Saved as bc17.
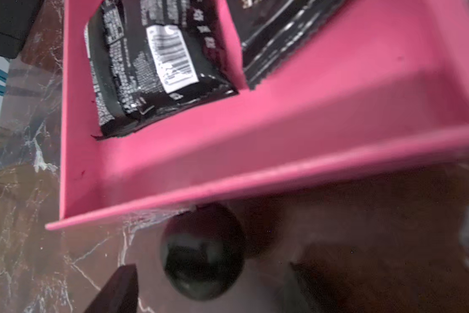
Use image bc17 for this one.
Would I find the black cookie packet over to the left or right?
left
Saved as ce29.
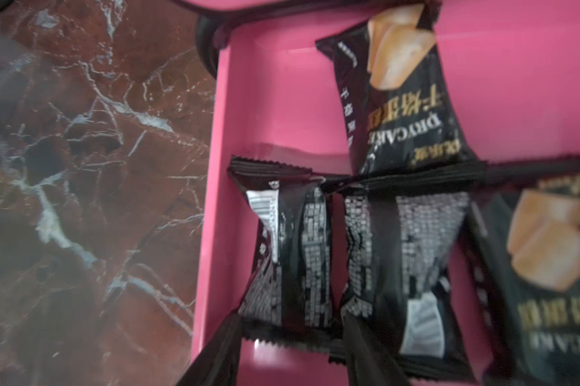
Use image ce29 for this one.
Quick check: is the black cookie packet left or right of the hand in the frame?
right
